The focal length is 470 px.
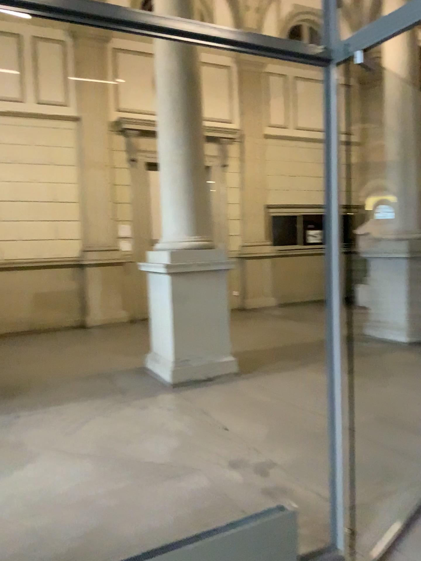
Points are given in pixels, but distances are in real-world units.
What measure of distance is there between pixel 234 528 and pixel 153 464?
1530mm

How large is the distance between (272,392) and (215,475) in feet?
5.54

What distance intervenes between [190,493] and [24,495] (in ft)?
3.40

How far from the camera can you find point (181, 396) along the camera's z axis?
4.63m

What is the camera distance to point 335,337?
216 cm

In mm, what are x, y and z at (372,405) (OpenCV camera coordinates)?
(1442, 1131, 4168)

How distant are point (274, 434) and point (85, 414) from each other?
1.72 m

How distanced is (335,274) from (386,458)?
1794 mm

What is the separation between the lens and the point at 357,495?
8.96 ft

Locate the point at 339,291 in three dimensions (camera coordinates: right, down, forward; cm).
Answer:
(58, 6, 211)

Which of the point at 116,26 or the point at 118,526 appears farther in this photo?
the point at 118,526

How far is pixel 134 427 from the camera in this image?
3.90 m

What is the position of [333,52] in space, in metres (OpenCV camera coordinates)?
(0.53, -0.99, 2.03)

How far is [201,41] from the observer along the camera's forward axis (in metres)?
1.83

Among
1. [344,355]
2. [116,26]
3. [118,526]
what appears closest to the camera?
[116,26]

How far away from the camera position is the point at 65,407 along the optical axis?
14.4ft

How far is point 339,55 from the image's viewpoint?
6.61 ft

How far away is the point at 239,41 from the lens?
1.87 metres

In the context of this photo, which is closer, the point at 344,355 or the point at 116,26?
the point at 116,26

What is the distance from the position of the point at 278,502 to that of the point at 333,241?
1.62 m

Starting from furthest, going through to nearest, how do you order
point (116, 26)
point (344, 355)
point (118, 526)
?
point (118, 526), point (344, 355), point (116, 26)

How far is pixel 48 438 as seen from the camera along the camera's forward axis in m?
3.71
